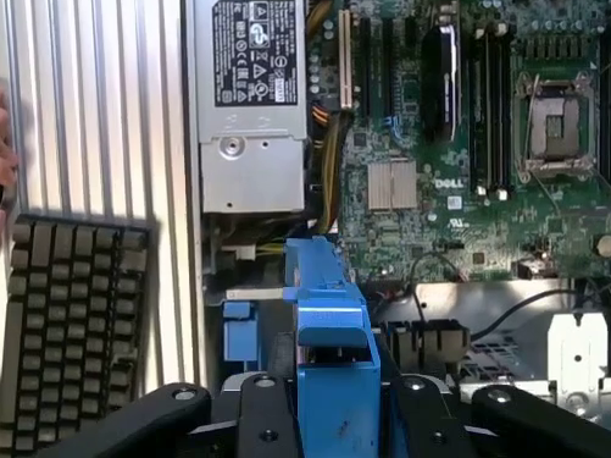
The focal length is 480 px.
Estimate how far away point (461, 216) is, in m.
0.451
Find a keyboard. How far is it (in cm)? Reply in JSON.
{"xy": [67, 329], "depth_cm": 43.7}
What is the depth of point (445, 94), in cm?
37.2
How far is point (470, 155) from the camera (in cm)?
44.6
